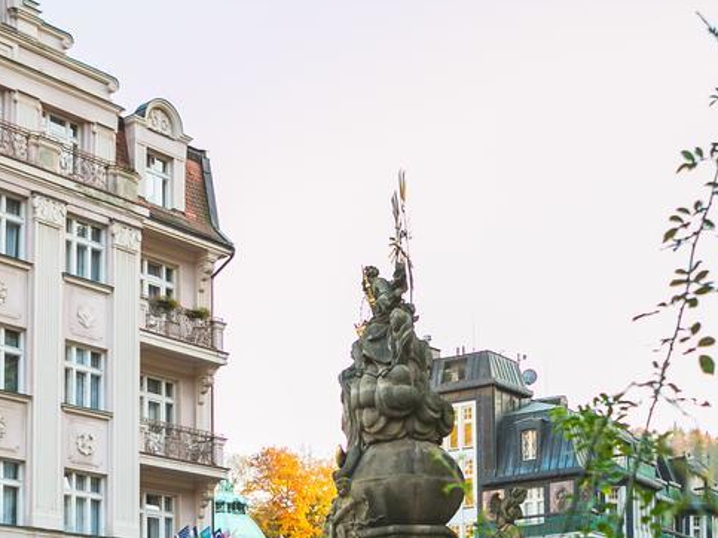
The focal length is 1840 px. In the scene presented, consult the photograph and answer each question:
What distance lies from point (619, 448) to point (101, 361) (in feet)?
90.0

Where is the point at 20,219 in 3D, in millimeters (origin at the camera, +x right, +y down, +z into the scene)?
(-6176, -911, 33268)

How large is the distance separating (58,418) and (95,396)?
163cm

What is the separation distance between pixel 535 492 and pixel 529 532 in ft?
6.79

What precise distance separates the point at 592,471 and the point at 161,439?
28814 mm

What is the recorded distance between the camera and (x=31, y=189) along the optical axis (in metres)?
33.2

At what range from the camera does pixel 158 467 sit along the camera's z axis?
3553cm

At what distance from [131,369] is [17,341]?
3.00 meters

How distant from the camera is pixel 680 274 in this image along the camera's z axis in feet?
25.6

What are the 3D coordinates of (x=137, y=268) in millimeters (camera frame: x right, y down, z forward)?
(-4313, -16, 35624)

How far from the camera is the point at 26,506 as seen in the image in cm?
3199

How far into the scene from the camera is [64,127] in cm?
3503

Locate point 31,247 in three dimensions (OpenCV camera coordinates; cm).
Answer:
(-594, -39, 3317)

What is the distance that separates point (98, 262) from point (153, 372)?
3.29m

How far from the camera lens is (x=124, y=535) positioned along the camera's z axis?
1336 inches

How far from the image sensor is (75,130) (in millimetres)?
35317

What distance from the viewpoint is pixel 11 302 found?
32551 mm

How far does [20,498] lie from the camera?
105 feet
